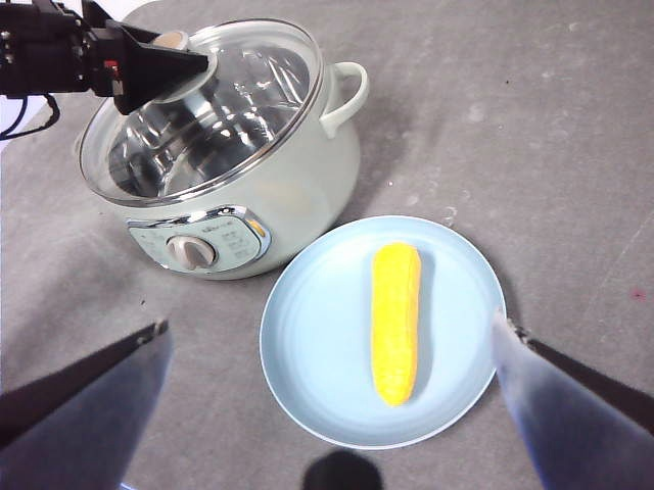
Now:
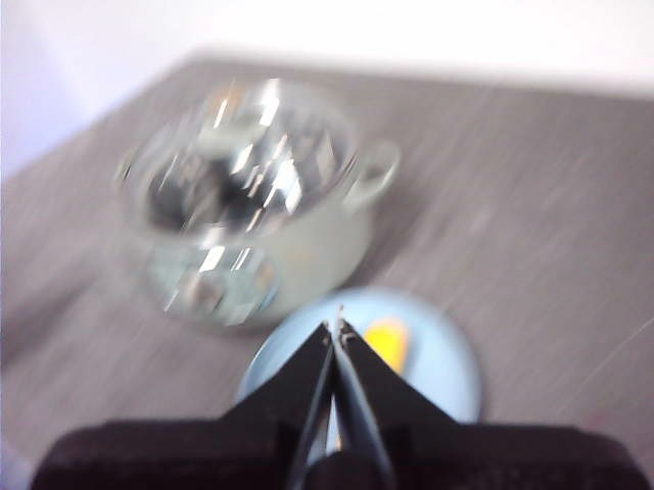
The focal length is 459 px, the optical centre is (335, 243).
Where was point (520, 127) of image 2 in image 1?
[503, 1]
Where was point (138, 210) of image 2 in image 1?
[105, 182]
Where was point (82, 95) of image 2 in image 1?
hidden
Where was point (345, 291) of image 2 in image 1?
[344, 222]
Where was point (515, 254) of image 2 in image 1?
[518, 146]
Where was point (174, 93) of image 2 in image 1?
hidden
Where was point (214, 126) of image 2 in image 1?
hidden
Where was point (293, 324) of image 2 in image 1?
[296, 267]
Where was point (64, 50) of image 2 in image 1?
hidden
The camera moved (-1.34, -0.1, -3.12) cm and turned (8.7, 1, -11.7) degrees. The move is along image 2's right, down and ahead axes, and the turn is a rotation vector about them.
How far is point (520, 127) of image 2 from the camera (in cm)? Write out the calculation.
Match in image 1: (503, 1)
Lens distortion: small
Corrected for the turn = (503, 1) rotated by (-8.7, -1, 11.7) degrees = (520, 120)
Shift in y = 120 − 127 = -7 px, too small to triangulate
Depth by eye ≈ 68.2 cm
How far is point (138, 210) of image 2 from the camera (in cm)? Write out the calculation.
Match in image 1: (105, 182)
Lens distortion: small
Corrected for the turn = (105, 182) rotated by (-8.7, -1, 11.7) degrees = (109, 206)
Shift in x = 109 − 138 = -29 px
Pixels from centre = 109 − 335 = -226 px
Depth = (focal length × move right − pixels from centre × move ahead) ÷ shift = (459 × (-1.34) − (-226) × (-3.12)) ÷ (-29) = (-615.06 − 705.12) ÷ (-29) = -1320.18 ÷ (-29) = 45.5 cm
